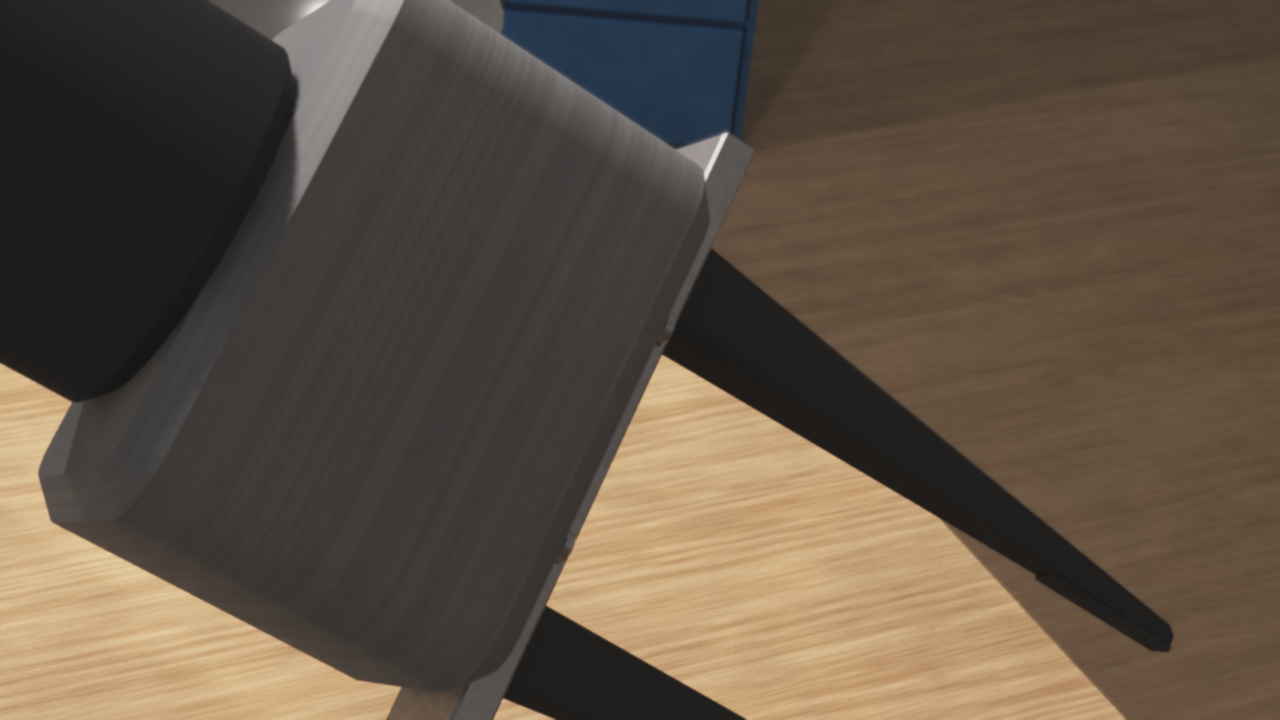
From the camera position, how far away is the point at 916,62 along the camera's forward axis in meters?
3.116

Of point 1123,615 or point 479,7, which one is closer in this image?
point 1123,615

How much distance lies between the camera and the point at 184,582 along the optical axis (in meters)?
0.311

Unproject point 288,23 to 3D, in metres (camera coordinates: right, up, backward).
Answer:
(-0.135, 0.130, -0.873)

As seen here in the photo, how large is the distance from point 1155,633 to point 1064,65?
9.392 feet

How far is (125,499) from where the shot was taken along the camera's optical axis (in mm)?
280

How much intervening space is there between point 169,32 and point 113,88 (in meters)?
0.012

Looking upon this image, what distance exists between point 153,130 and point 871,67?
285.8 centimetres

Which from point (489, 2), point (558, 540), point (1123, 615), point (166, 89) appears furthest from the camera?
point (489, 2)

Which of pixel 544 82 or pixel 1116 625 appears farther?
pixel 1116 625

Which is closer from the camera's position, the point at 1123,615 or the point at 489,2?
the point at 1123,615

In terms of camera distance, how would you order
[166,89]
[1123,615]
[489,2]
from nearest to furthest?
[166,89] → [1123,615] → [489,2]

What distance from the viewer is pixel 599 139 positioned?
0.308 metres

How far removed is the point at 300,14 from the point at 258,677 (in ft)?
1.227

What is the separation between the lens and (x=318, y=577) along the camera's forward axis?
0.287m

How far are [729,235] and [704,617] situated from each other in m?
2.054

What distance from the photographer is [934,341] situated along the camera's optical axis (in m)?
2.487

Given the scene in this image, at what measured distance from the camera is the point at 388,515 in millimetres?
290

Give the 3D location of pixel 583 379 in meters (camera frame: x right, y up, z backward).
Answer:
(-0.008, -0.003, -0.304)

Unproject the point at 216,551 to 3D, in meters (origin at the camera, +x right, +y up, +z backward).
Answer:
(-0.053, -0.024, -0.284)

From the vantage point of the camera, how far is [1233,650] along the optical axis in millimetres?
2072

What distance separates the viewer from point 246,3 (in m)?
0.872

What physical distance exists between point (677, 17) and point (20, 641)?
2.223 meters
